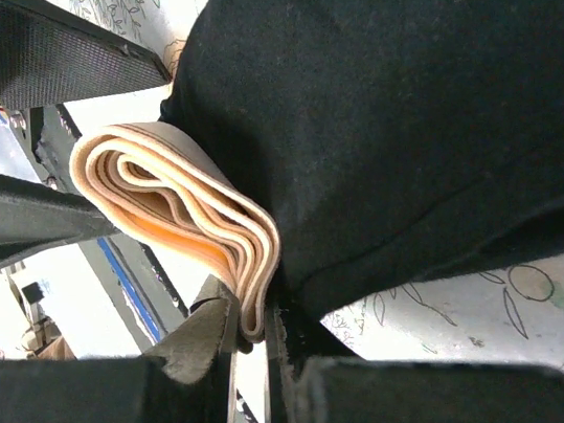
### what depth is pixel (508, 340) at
Looks like 0.102 m.

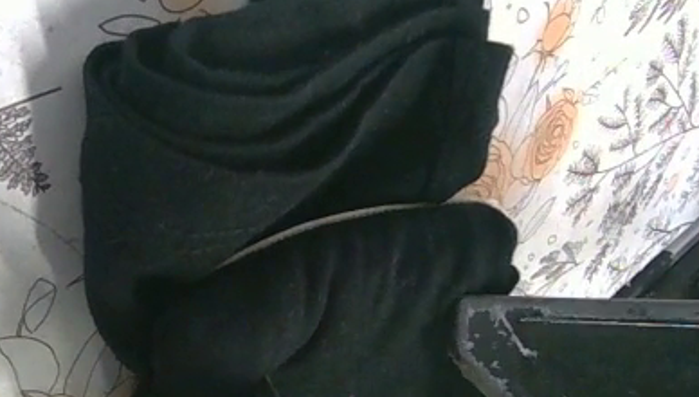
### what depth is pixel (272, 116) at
Looks like 0.133 m.

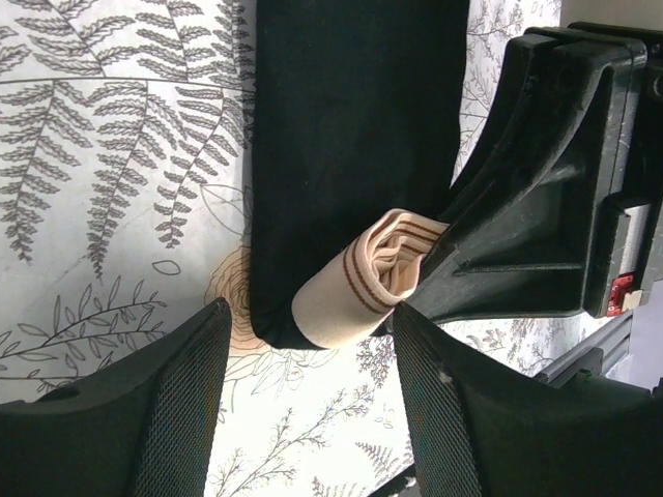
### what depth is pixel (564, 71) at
Looks like 0.141 m.

